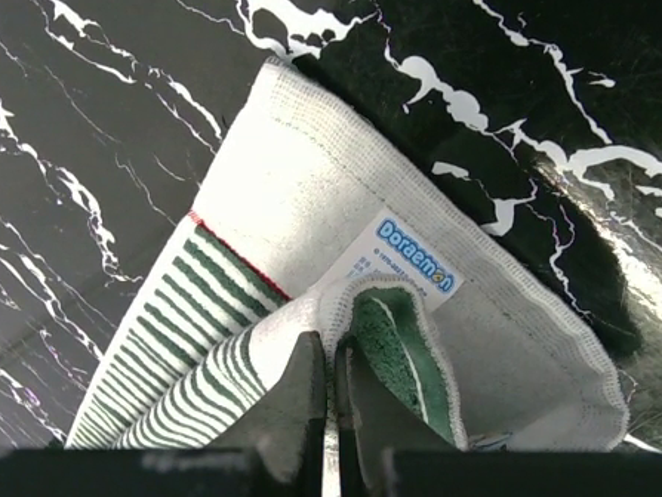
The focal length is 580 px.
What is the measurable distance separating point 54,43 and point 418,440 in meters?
0.218

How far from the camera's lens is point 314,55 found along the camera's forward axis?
0.562ft

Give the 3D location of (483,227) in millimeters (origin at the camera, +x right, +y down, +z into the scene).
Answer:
(46, -6, 174)

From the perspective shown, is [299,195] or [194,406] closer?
[299,195]

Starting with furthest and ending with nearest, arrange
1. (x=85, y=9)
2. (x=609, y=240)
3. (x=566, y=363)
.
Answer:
(x=85, y=9)
(x=566, y=363)
(x=609, y=240)

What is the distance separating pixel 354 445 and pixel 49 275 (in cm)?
32.2

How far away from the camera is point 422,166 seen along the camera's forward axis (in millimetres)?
173

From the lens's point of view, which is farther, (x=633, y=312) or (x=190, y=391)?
(x=190, y=391)

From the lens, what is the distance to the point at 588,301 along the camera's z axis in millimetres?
170

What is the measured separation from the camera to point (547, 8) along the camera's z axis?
0.436 ft

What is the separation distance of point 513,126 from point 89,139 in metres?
0.181

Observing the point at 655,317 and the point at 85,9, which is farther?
the point at 85,9

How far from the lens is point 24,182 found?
302mm

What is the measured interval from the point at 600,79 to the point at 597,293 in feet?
0.208

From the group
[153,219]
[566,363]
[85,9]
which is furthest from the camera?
[153,219]

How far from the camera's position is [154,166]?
239mm

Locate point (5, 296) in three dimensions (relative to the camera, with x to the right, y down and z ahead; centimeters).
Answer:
(-23.0, 3.4, 40.8)

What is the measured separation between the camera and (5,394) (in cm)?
55.7

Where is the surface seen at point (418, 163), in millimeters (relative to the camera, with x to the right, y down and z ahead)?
(26, -25, 174)

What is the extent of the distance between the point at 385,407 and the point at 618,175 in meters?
0.093

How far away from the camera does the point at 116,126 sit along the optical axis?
237 mm

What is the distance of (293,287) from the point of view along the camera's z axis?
21.0 cm

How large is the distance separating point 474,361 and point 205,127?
0.126m
